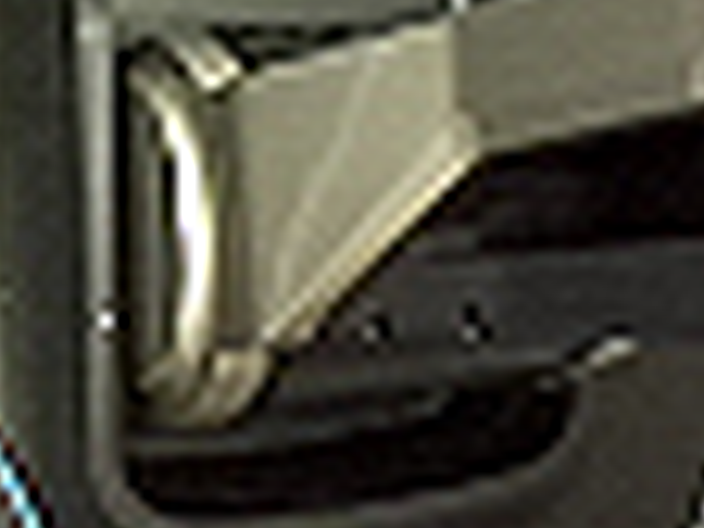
What's the camera depth reading for the spot at pixel [333, 132] in centimetres? Answer: Roughly 28.0 cm
Of the spot at pixel [69, 132] and the spot at pixel [521, 421], which is a longer way from the camera? Answer: The spot at pixel [521, 421]
The spot at pixel [69, 44] is less than 60 cm from camera, true? Answer: Yes
From the camera's point of view, is the spot at pixel [56, 69] more than 16 cm away? Answer: Yes
Using depth, how far is the spot at pixel [69, 44] from the spot at pixel [333, 132] in centimetres? Answer: Roughly 10.9 cm
The spot at pixel [207, 157] to the spot at pixel [56, 69], how far in centimetres? Answer: Roughly 6.8 cm
